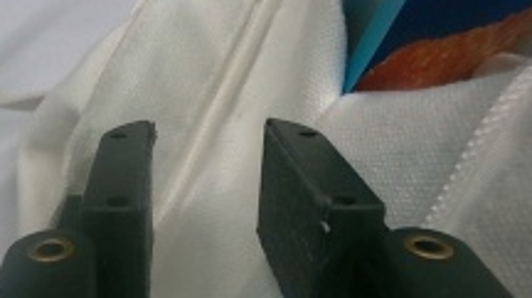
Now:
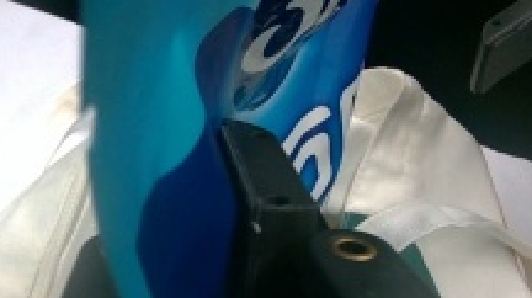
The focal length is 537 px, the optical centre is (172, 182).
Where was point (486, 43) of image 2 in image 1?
moved
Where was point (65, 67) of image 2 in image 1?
out of view
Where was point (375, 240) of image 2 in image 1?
on the gripper
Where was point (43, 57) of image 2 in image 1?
out of view
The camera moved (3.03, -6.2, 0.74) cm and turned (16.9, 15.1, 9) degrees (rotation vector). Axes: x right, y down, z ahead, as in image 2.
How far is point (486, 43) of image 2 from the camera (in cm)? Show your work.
Match in image 1: it moved, so can't triangulate
Depth by eye ≈ 18.6 cm
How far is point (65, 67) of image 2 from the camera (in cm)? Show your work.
Match in image 1: out of view, so can't triangulate
Depth by eye ≈ 41.6 cm
